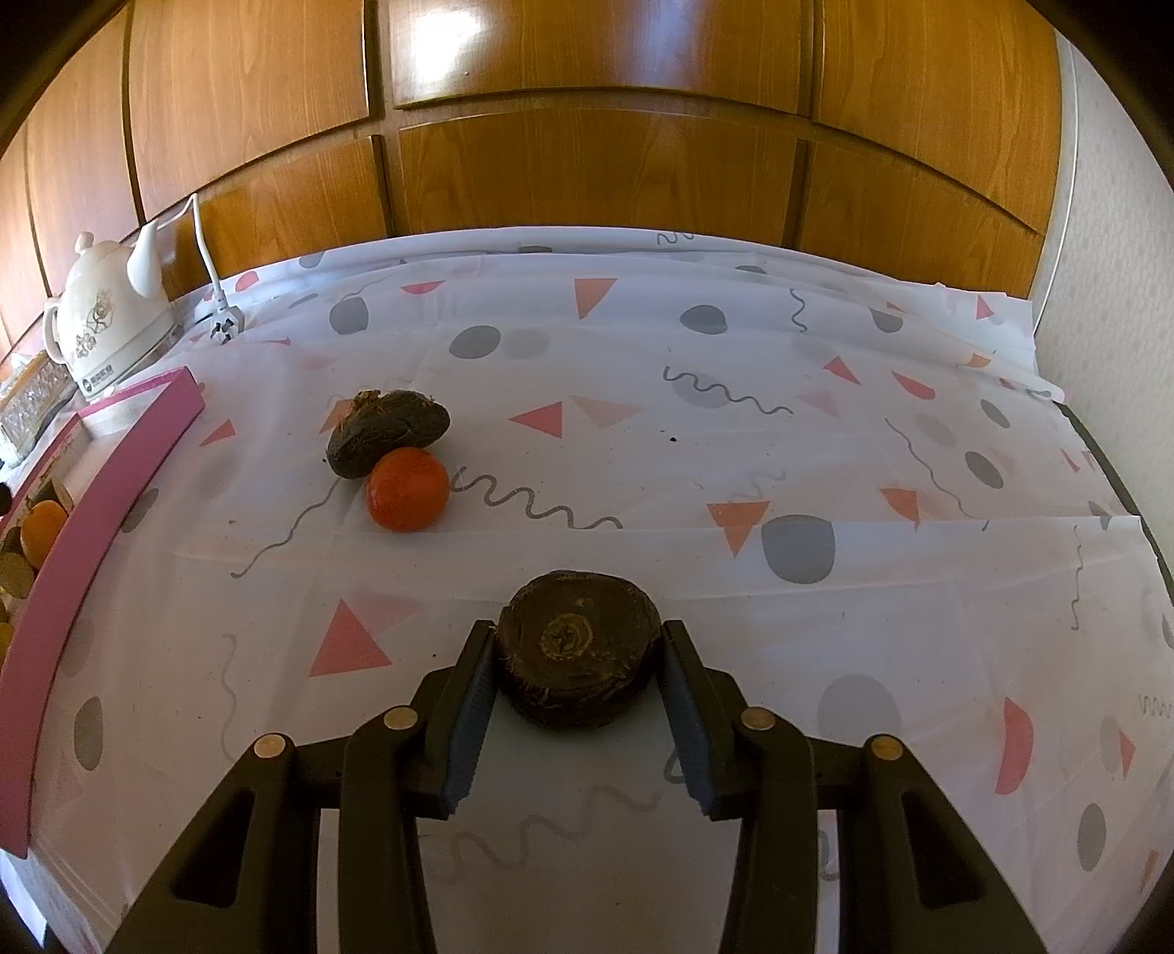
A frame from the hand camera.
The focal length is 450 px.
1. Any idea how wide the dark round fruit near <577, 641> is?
About 4.0 cm.
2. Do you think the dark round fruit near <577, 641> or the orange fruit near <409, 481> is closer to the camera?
The dark round fruit.
